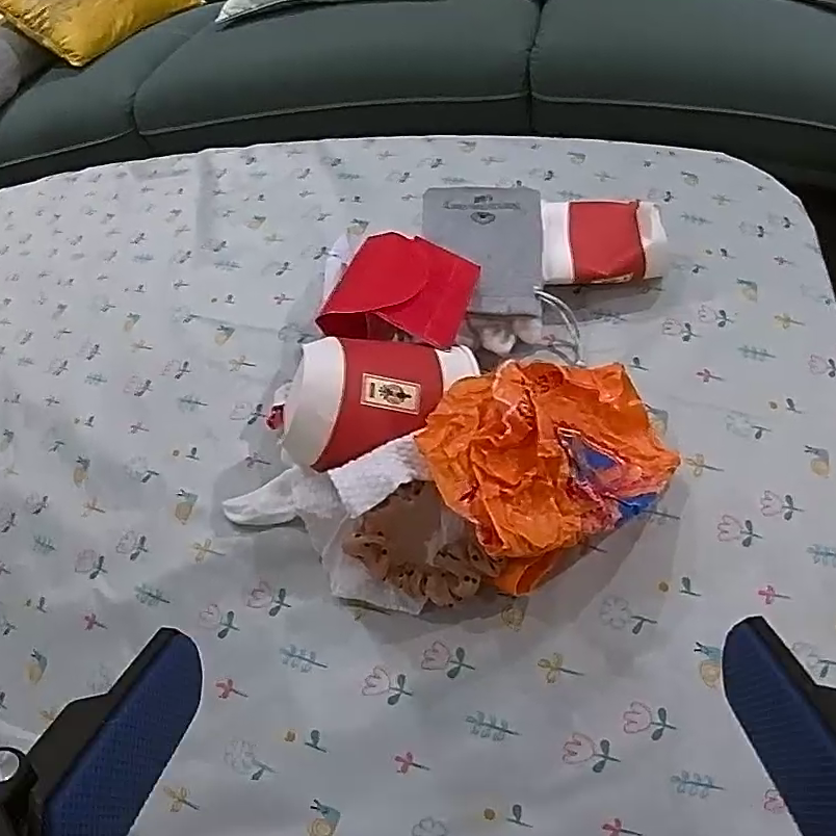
[request] How far is the grey pouch from me, looking through this camera? [millimeters]
[reply] 383
[request] How far does the camera sit from the red-and-white paper cup located at column 590, row 240? [millimeters]
[reply] 391
[request] What gripper opening do I need for the orange plastic bag? [millimeters]
[reply] 82
[request] Give an estimate of the distance between the orange plastic bag located at column 544, row 451 and the grey pouch located at column 492, row 226. [millimeters]
[reply] 186
